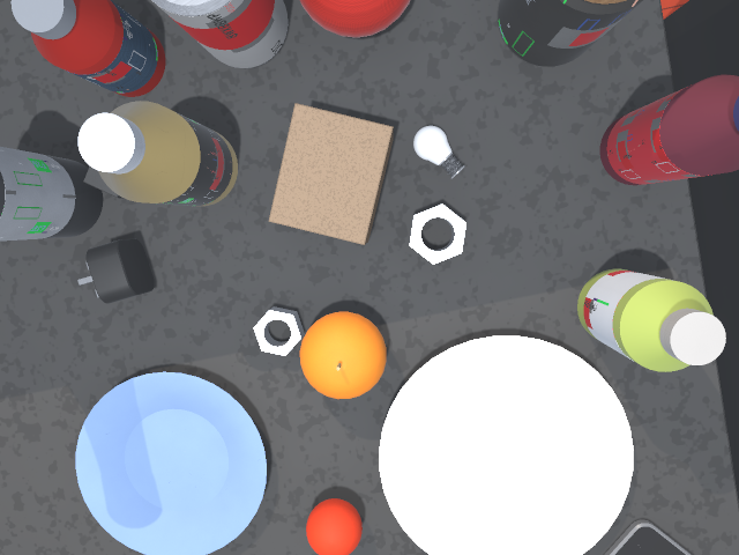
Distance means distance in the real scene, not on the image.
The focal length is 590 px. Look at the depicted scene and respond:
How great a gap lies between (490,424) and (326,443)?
12.9 centimetres

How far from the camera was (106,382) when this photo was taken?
18.52 inches

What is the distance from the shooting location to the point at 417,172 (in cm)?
44.4

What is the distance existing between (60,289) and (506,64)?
0.382 meters

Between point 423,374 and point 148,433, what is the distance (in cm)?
22.3

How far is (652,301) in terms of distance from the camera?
13.83 inches

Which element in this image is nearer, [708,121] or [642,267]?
[708,121]

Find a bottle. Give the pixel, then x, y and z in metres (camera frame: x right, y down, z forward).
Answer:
[95,43], at (-0.166, -0.141, 0.357)

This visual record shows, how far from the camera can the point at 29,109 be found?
45.2 centimetres

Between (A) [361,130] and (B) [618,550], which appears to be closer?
(A) [361,130]

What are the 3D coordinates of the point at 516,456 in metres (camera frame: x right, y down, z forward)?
(0.114, 0.138, 0.458)

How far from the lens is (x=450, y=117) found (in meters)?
0.439

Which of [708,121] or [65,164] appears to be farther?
[65,164]

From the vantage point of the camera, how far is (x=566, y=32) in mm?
353

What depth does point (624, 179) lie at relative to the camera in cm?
42.5

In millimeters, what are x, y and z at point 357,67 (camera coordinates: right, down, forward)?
(-9, -155, 438)

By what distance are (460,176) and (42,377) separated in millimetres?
365

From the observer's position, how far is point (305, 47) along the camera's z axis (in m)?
0.438

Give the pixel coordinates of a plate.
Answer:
(506,451)
